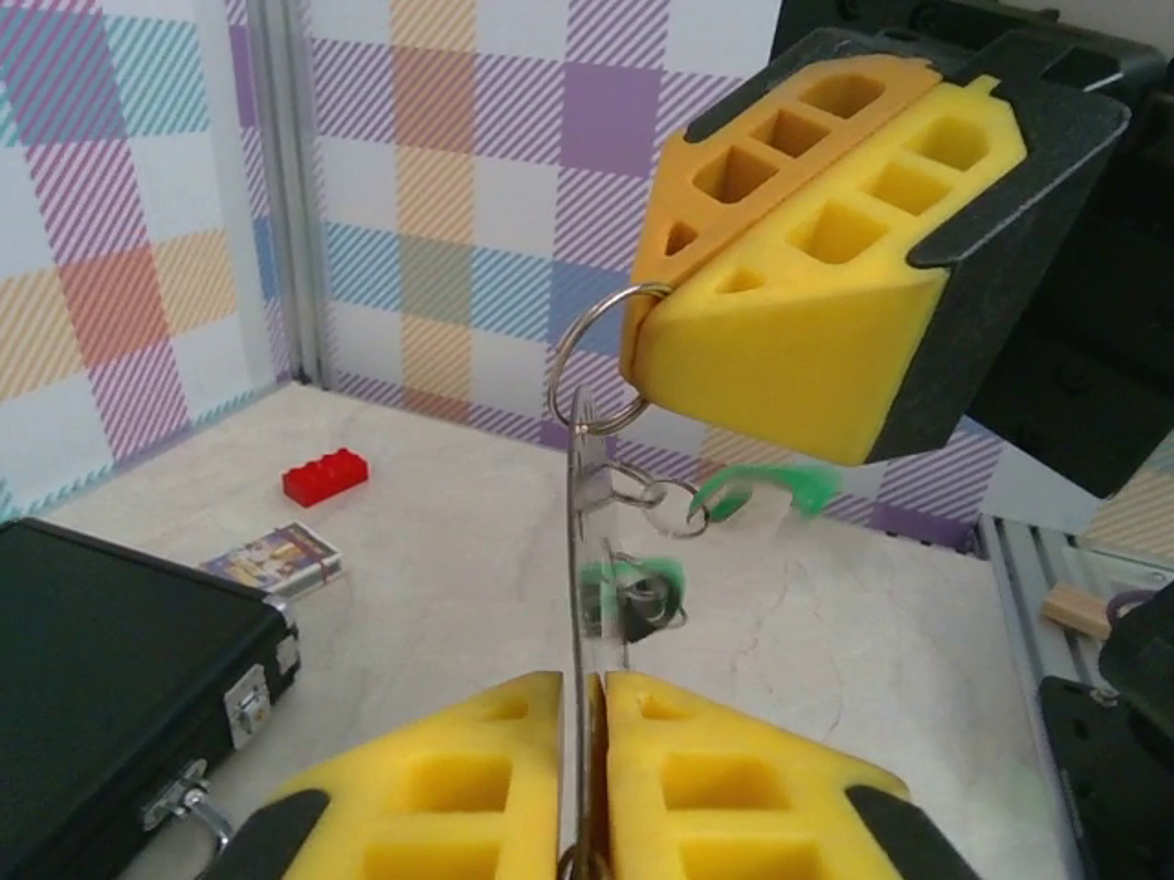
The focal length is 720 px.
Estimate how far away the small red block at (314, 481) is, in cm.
57.8
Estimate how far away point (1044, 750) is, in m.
0.430
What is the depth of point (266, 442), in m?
0.671
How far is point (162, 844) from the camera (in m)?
0.335
